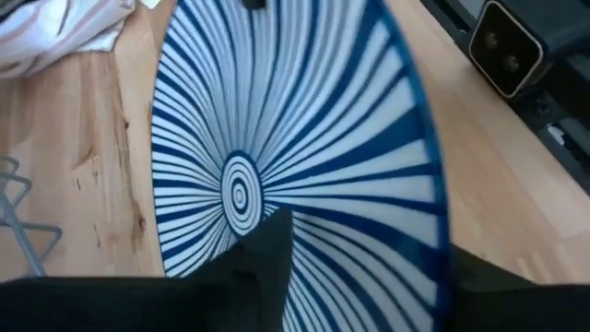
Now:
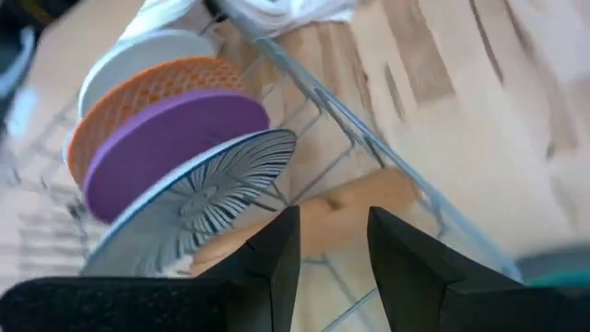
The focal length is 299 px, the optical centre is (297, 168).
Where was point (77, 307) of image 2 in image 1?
on the gripper
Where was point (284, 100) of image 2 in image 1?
[33, 168]
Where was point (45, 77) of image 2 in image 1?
out of view
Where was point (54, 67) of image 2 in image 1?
out of view
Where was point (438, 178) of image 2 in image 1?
hidden
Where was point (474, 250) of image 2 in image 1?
out of view
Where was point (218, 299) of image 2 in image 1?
on the gripper
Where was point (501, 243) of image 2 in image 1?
out of view
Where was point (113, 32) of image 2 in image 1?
out of view
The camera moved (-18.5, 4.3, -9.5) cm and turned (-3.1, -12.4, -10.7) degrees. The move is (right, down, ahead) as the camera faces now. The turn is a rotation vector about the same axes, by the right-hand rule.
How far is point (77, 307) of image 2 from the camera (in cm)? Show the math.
Match in image 1: it moves with the camera, so can't triangulate
Depth ≈ 3.6 cm
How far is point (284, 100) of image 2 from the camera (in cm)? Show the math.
Match in image 1: (33, 168)
Lens distortion: small
Without the rotation = (33, 168) rotated by (3.1, 12.4, 10.7) degrees = (135, 116)
Parallax in x = 135 - 284 = -149 px
Pixels from centre = 135 - 297 = -162 px
Depth = (focal length · move right - pixels from centre · move ahead) / parallax = (299 · (-18.5) - (-162) · (-9.5)) / (-149) = (-5531.5 - 1539) / (-149) = -7070.5 / (-149) = 47.5 cm
